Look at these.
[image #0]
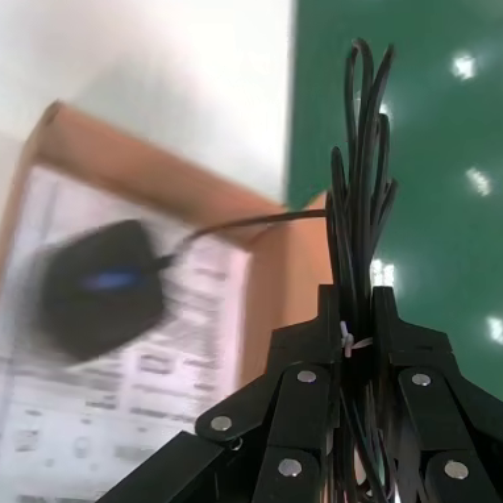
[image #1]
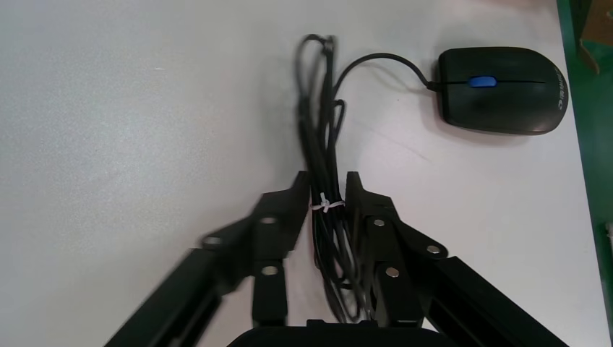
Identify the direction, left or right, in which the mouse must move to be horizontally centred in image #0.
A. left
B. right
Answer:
B
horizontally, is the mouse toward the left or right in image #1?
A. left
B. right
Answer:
B
